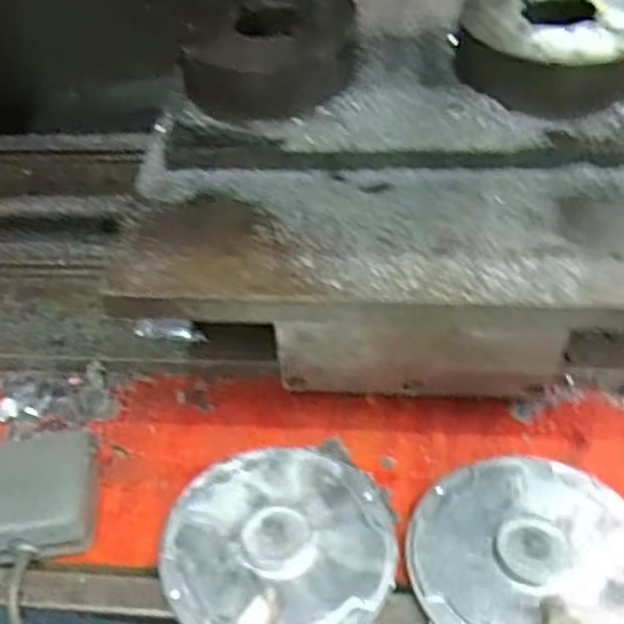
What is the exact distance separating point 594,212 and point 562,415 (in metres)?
0.161

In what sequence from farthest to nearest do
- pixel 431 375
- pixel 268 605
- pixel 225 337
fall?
pixel 225 337, pixel 431 375, pixel 268 605

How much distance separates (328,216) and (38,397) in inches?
10.83

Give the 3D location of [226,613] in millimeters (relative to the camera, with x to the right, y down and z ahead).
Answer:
(-48, 170, 398)

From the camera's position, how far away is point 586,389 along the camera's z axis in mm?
513

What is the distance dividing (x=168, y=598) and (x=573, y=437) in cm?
28.3

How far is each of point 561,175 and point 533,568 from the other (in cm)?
22.3

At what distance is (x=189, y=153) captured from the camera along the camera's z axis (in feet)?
1.438

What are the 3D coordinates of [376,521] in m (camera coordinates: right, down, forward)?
(0.040, 0.129, 0.440)

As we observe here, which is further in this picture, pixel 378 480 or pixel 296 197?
pixel 378 480

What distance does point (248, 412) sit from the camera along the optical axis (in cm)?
51.7

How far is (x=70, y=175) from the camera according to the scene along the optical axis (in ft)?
2.111

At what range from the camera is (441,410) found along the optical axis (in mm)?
509

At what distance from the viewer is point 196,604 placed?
1.319 ft

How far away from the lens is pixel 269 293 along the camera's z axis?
1.217ft

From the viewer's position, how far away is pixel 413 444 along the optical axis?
491mm

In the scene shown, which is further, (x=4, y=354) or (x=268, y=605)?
(x=4, y=354)

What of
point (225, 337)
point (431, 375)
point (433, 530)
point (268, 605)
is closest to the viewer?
point (268, 605)

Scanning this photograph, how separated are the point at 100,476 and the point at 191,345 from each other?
11.7cm

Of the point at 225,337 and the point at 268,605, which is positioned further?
the point at 225,337

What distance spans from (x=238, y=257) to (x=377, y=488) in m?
0.180

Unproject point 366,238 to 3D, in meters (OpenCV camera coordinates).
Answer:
(0.029, -0.040, 0.394)

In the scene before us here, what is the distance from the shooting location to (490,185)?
41.4 centimetres
